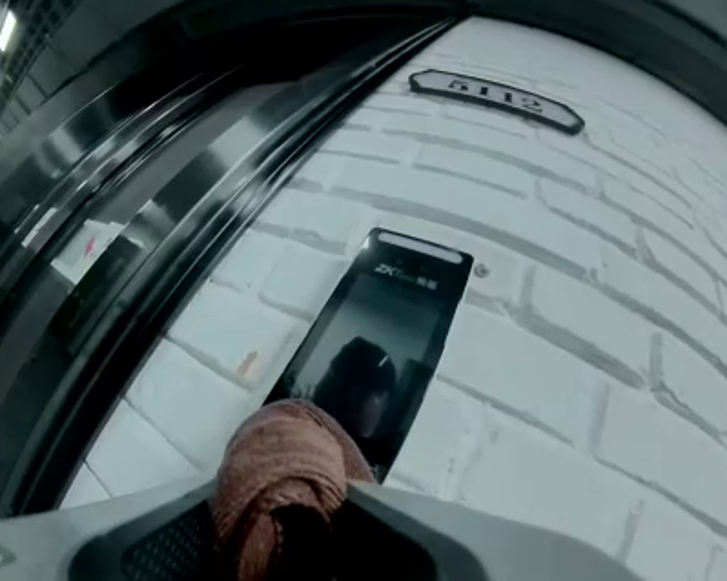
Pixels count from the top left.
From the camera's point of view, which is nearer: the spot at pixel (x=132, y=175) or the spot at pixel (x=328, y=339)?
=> spot at pixel (x=328, y=339)
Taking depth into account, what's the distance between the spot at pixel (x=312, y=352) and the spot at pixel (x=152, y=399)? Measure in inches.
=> 5.1
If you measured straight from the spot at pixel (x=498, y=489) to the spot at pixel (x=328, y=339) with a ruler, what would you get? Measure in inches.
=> 5.0
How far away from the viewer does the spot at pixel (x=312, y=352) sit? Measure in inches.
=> 5.7
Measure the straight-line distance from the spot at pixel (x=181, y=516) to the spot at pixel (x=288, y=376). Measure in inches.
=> 3.5
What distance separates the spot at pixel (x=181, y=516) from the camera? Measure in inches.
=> 2.0
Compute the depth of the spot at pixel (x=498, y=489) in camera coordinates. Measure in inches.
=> 5.1
